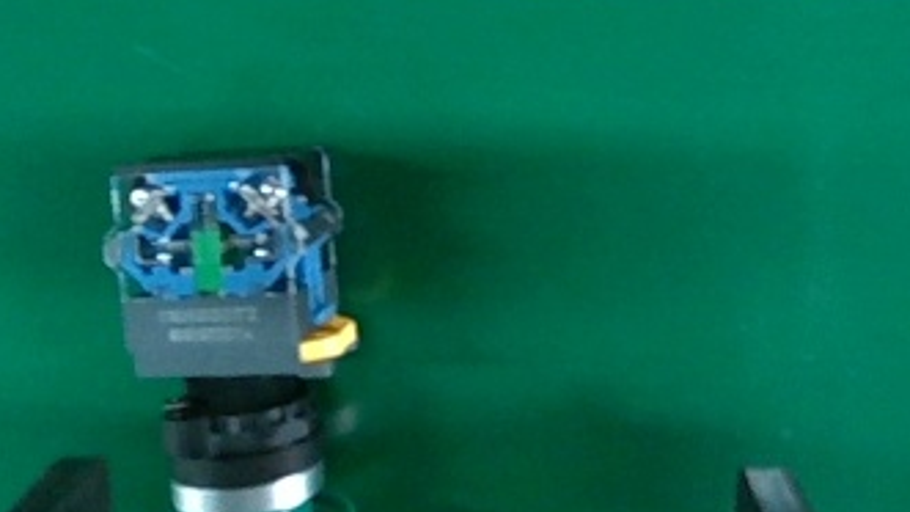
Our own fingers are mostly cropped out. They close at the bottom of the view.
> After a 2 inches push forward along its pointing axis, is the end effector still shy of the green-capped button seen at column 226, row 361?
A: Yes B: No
B: No
